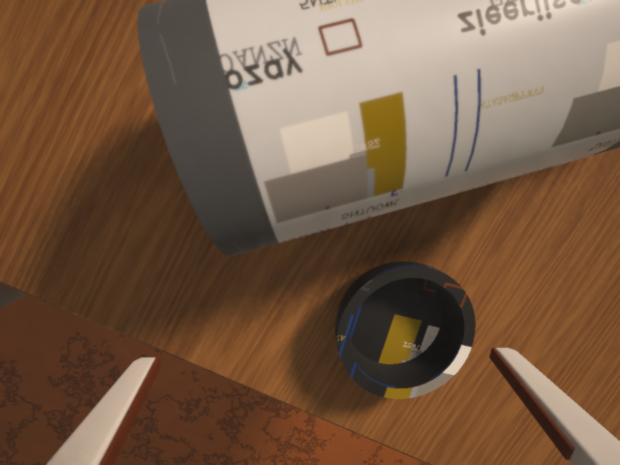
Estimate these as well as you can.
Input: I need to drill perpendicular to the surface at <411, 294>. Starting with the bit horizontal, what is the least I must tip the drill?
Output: 90°.
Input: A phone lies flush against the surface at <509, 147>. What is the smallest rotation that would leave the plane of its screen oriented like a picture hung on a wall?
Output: 48°.
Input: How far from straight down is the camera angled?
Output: 12°.
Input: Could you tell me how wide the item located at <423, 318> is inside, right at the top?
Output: 49mm.
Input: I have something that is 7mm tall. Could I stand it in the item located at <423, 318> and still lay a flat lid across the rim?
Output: Yes.
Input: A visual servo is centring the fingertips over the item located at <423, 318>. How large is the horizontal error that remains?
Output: 38mm.
